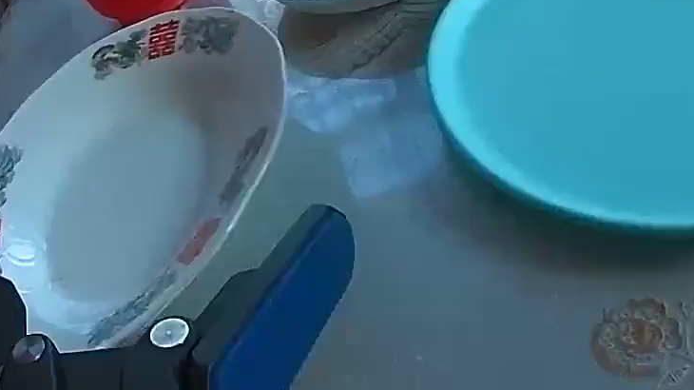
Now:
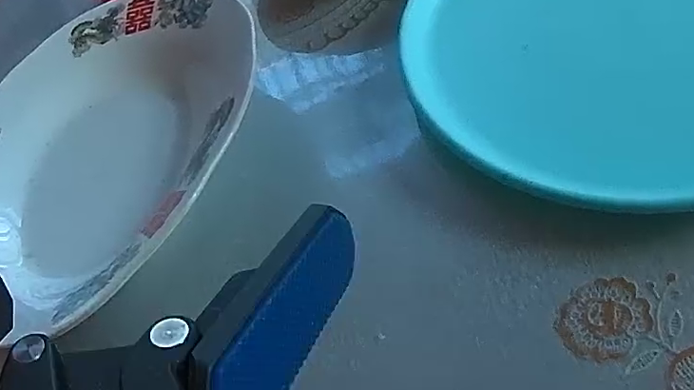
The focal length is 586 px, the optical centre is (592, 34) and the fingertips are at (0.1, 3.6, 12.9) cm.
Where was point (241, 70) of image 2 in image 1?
[273, 99]
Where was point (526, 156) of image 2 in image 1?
[557, 183]
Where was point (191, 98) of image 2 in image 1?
[221, 126]
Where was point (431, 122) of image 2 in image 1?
[462, 150]
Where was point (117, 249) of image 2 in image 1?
[152, 276]
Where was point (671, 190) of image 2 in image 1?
out of view
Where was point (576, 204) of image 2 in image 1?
[608, 229]
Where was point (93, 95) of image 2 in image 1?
[118, 120]
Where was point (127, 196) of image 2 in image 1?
[159, 223]
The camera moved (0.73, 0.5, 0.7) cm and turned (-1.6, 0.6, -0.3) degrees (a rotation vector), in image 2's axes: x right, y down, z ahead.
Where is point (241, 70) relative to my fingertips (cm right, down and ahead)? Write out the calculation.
In image 1: (273, 99)
Lens distortion: too large to triangulate
Depth by eye ≈ 19.0 cm
Right of the camera ≈ -13.1 cm
Down from the camera ≈ 1.4 cm
From the fingertips = (right, down, depth) - fingertips = (-13.1, 1.4, 19.0) - (0.1, 3.6, 12.9) = (-13.2, -2.2, 6.1) cm
Between the fingers? no
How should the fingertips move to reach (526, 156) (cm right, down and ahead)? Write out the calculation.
In image 1: (557, 183)
Lens distortion: small
Without the rotation = (557, 183) rotated by (1.6, -0.6, 0.3) degrees = (550, 166)
Shift in x = 550 - 526 = 24 px
Pixels from centre = 550 - 592 = -42 px
Depth = (focal length * move right - pixels from centre * move ahead) / shift = (586 * 0.73 - (-42) * 0.7) / 24 = (427.78 - (-29.4)) / 24 = 457.18 / 24 = 19.0 cm
Right of the camera = (x - centre x) * depth / focal length = (526 - 592) * 19.0 / 586 = -2.1 cm
Down from the camera = (y - centre y) * depth / focal length = (156 - 34) * 19.0 / 586 = 4.0 cm
From the fingertips = (right, down, depth) - fingertips = (-2.1, 4.0, 19.0) - (0.1, 3.6, 12.9) = (-2.2, 0.4, 6.1) cm
Between the fingers? no
